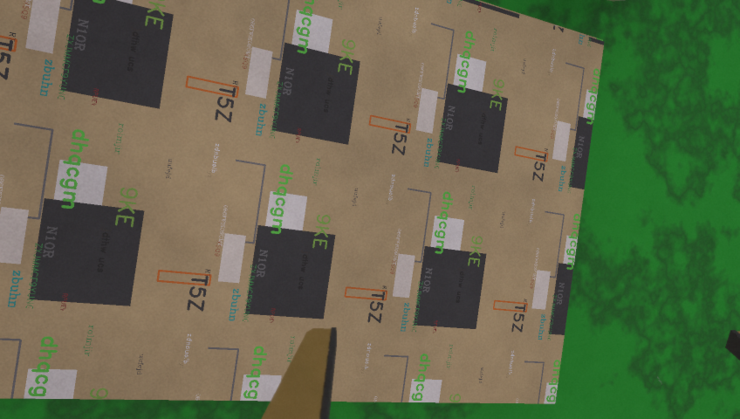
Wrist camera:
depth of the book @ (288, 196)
About 0.179 m.

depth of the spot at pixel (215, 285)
About 0.171 m.

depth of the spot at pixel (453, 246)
About 0.201 m.

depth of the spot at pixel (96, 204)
About 0.159 m.

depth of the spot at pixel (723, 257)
About 0.277 m.

